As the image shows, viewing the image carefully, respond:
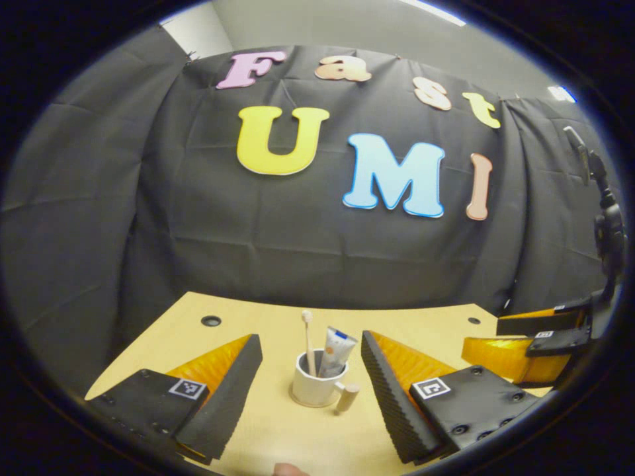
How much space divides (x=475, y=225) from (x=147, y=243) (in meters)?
1.520

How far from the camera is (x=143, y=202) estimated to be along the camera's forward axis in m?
0.703

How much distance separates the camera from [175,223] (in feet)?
2.420

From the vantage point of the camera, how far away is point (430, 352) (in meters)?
0.449

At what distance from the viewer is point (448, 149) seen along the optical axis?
754mm

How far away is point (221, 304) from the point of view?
0.629 m

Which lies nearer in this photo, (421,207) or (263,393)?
(263,393)

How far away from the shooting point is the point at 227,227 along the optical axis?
30.41 inches

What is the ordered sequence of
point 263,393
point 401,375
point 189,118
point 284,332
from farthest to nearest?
point 189,118
point 284,332
point 263,393
point 401,375

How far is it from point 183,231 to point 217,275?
25.3 centimetres

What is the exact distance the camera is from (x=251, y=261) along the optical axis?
2.612 feet

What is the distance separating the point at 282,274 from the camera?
816mm

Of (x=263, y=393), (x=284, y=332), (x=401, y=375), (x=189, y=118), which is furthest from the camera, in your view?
(x=189, y=118)

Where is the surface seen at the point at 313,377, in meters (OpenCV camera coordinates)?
(-0.004, 0.248, 0.266)

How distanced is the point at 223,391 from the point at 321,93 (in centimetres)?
109.6

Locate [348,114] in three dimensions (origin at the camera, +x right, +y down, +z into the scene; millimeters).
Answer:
(141, -621, 778)

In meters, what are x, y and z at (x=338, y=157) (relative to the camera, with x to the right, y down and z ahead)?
(0.089, -0.376, 0.806)

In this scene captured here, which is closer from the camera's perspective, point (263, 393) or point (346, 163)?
point (263, 393)

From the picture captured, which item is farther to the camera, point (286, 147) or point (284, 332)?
point (286, 147)

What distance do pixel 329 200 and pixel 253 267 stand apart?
42.4 cm

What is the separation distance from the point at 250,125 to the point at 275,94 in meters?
0.231

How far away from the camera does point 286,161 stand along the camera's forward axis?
2.575ft

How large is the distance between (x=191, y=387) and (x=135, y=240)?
39.93 inches
